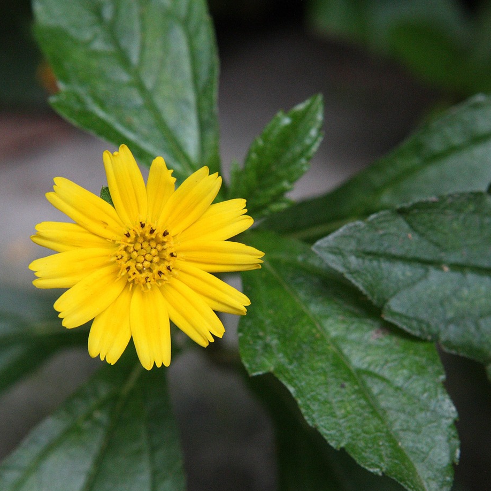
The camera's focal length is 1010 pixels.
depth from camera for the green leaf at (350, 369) About 10.6 centimeters.
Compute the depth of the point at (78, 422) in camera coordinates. The camera is 12.4 centimeters from the point at (78, 422).
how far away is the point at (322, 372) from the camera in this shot Looks like 10.6 centimeters.
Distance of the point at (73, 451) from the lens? Somewhere near 12.3 centimeters.
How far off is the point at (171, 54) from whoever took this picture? That's 12.4 centimeters.
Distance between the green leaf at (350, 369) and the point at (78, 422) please roughly 3.7 centimeters
